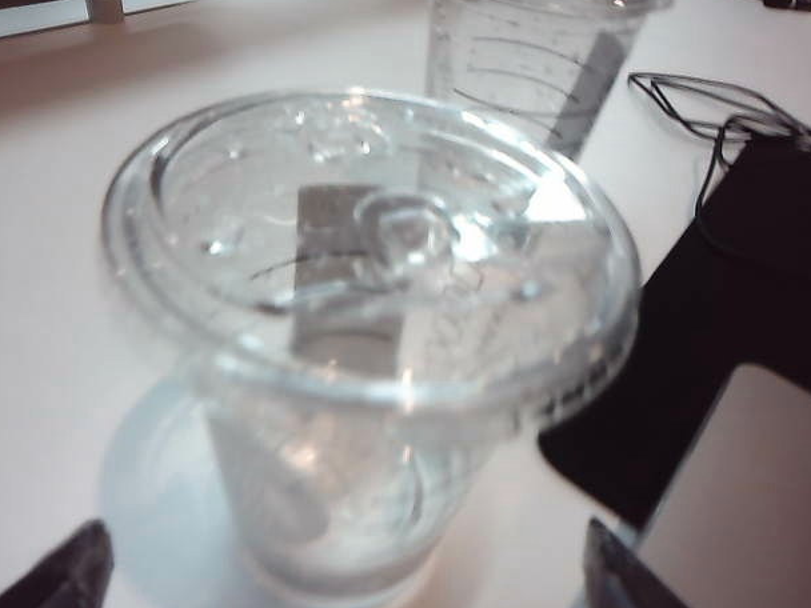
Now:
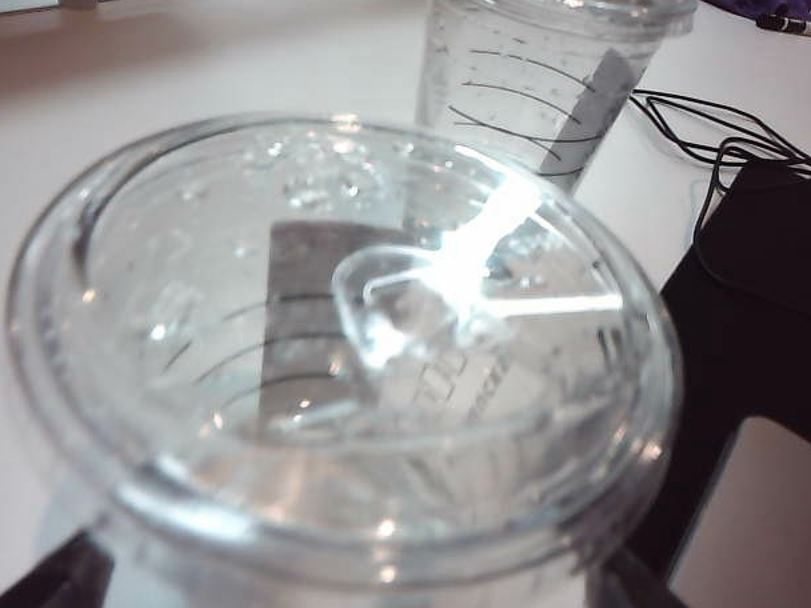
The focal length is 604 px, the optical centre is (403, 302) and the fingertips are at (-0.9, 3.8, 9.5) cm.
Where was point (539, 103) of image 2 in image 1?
[536, 82]
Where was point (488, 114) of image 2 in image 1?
[489, 93]
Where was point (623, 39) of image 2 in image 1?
[609, 16]
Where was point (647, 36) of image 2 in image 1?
[632, 12]
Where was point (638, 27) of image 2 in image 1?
[623, 4]
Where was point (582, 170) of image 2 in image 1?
[580, 144]
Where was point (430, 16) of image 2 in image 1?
[432, 8]
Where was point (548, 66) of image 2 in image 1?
[541, 46]
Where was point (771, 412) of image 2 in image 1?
[761, 359]
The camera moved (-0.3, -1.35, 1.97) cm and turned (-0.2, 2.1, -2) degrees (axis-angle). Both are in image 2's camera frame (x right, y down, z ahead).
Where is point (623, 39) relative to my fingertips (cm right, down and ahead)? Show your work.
Match in image 1: (609, 16)
Lens distortion: small
With the camera's turn undone = (609, 16) rotated by (0.2, -2.1, 2) degrees = (595, 24)
Disparity in x = 595 - 623 = -28 px
Pixels from centre = 595 - 403 = 192 px
Depth = (focal length * move right - pixels from centre * move ahead) / disparity = (604 * (-0.3) - 192 * 1.97) / (-28) = (-181.2 - 378.24) / (-28) = -559.44 / (-28) = 20.0 cm
Right of the camera = (x - centre x) * depth / focal length = (623 - 403) * 20.0 / 604 = 7.3 cm
Down from the camera = (y - centre y) * depth / focal length = (39 - 302) * 20.0 / 604 = -8.7 cm
From the fingertips = (right, down, depth) - fingertips = (7.3, -8.7, 20.0) - (-0.9, 3.8, 9.5) = (8.2, -12.5, 10.5) cm
Would the fingertips close on that exact spot? no
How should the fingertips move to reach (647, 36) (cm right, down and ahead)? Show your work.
Match in image 1: (632, 12)
Lens distortion: small
With the camera's turn undone = (632, 12) rotated by (0.2, -2.1, 2) degrees = (617, 21)
Disparity in x = 617 - 647 = -30 px
Pixels from centre = 617 - 403 = 214 px
Depth = (focal length * move right - pixels from centre * move ahead) / disparity = (604 * (-0.3) - 214 * 1.97) / (-30) = (-181.2 - 421.58) / (-30) = -602.78 / (-30) = 20.1 cm
Right of the camera = (x - centre x) * depth / focal length = (647 - 403) * 20.1 / 604 = 8.1 cm
Down from the camera = (y - centre y) * depth / focal length = (36 - 302) * 20.1 / 604 = -8.9 cm
From the fingertips = (right, down, depth) - fingertips = (8.1, -8.9, 20.1) - (-0.9, 3.8, 9.5) = (9.0, -12.7, 10.6) cm
Would the fingertips close on that exact spot? no
